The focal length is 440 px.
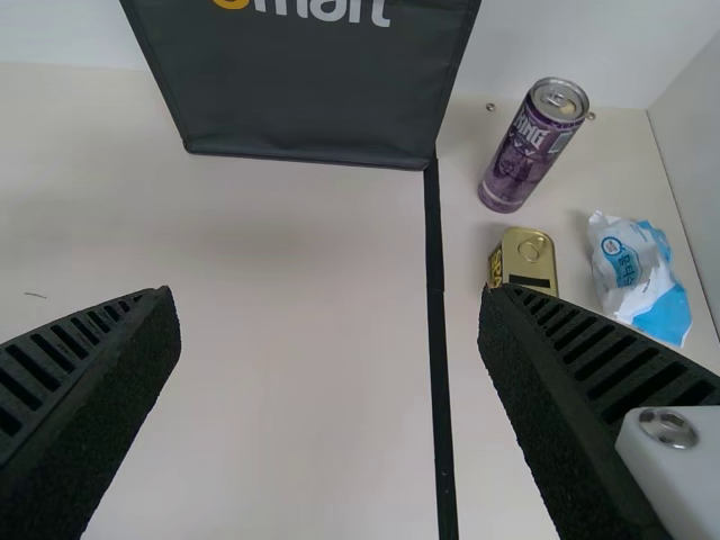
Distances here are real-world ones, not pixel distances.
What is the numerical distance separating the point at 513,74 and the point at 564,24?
8.2 centimetres

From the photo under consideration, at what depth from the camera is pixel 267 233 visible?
0.488m

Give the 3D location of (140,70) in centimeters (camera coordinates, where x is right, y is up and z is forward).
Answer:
(-29.1, 26.3, 57.7)

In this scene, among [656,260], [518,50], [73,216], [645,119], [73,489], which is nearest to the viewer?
[73,489]

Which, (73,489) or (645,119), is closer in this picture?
(73,489)

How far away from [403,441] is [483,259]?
21.5 cm

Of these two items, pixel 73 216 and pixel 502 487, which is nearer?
pixel 502 487

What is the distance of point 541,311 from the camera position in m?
0.098

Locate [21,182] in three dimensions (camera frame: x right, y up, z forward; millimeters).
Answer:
(-382, 98, 493)

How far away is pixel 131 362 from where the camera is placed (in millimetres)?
88

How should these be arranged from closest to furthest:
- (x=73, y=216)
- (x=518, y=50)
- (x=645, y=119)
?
(x=73, y=216) < (x=518, y=50) < (x=645, y=119)

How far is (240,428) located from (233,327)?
0.316 ft

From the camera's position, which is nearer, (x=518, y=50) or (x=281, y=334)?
(x=281, y=334)

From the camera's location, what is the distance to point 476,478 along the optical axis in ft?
1.306

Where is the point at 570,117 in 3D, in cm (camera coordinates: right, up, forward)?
(18.7, 13.5, 39.1)

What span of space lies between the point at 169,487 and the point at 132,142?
1.274 ft

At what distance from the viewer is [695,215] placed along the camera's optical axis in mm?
522

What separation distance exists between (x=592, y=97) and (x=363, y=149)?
34.3 centimetres

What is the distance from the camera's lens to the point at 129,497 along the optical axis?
37.1 centimetres

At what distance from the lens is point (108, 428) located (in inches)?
3.14

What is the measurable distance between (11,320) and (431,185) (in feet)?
1.523

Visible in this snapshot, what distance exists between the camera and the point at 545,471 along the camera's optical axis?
0.077m

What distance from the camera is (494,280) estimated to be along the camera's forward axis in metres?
0.461
